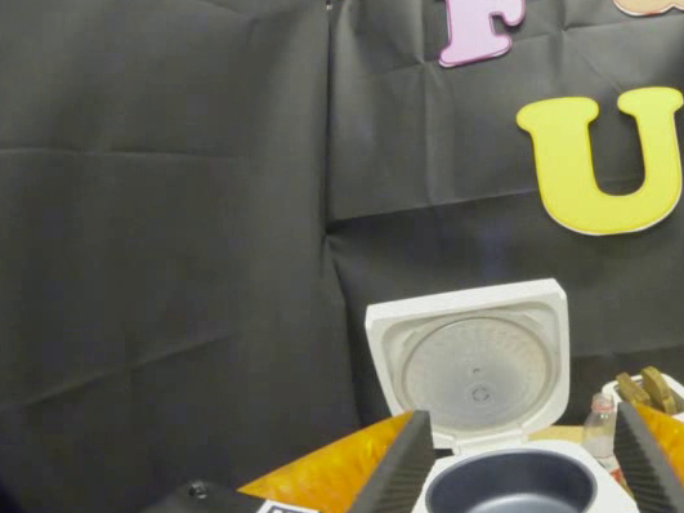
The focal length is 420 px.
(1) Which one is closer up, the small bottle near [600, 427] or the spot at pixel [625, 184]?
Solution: The small bottle near [600, 427]
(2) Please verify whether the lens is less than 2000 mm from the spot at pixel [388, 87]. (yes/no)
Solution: Yes
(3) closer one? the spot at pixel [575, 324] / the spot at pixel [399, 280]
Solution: The spot at pixel [575, 324]
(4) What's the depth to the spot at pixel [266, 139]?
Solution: Roughly 1051 mm
